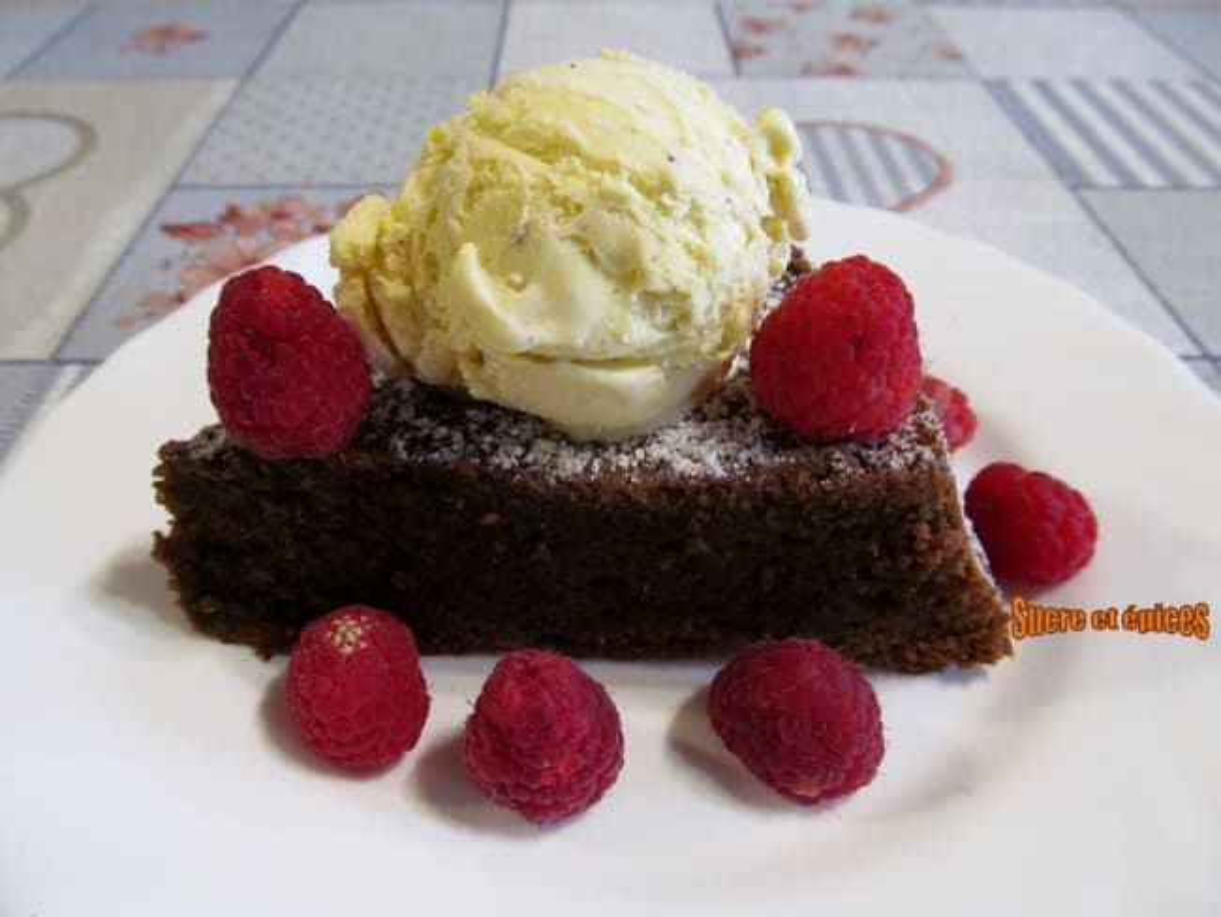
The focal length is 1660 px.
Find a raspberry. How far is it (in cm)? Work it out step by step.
Position in the image: (284, 367)
Opposite edges: (245, 273), (322, 453)
Size in pixels = √((322 - 245)² + (453 - 273)²) = 196 px
True size ≈ 2.5 cm
Depth = focal length · true size / size in pixels = 1660 · 2.5 / 196 = 21.2 cm
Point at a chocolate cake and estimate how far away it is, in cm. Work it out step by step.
Position in the image: (590, 534)
Opposite edges: (170, 512), (973, 549)
Size in pixels = √((973 - 170)² + (549 - 512)²) = 804 px
True size ≈ 10.9 cm
Depth = focal length · true size / size in pixels = 1660 · 10.9 / 804 = 22.5 cm
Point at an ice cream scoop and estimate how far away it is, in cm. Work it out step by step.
Position in the image: (579, 245)
Opposite edges: (342, 312), (804, 181)
Size in pixels = √((804 - 342)² + (312 - 181)²) = 480 px
True size ≈ 6.1 cm
Depth = focal length · true size / size in pixels = 1660 · 6.1 / 480 = 21.1 cm
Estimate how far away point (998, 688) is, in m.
0.223
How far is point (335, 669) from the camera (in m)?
0.208
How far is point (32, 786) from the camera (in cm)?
19.9
